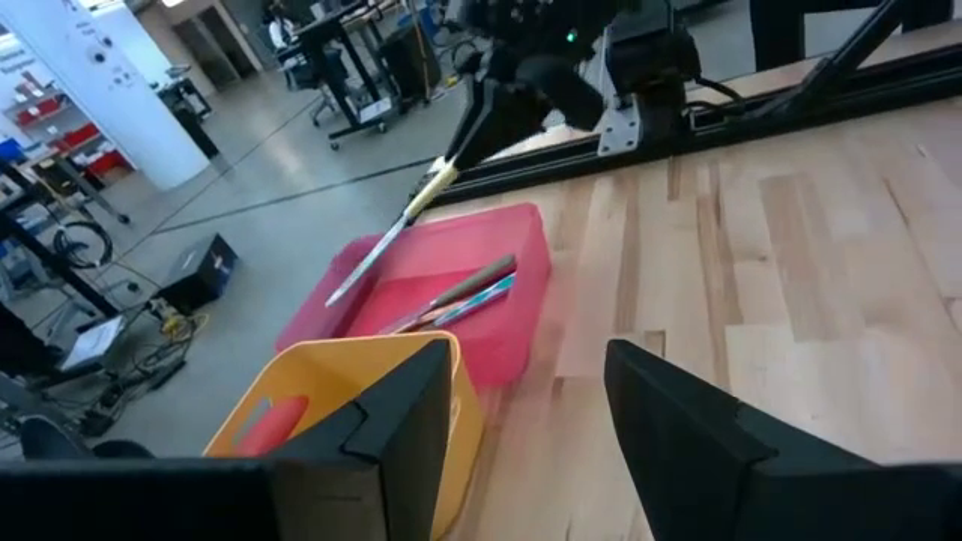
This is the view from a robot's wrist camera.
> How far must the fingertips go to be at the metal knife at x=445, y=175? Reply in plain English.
About 32.8 centimeters straight-line.
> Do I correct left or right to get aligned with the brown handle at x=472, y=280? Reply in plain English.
For the brown handle at x=472, y=280, it's left.
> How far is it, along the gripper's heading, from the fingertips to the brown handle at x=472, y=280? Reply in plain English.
Around 39.6 centimeters to go.
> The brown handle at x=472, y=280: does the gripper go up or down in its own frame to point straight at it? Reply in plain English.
You'd move down.
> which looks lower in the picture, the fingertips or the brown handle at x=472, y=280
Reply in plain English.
The fingertips are lower in the picture.
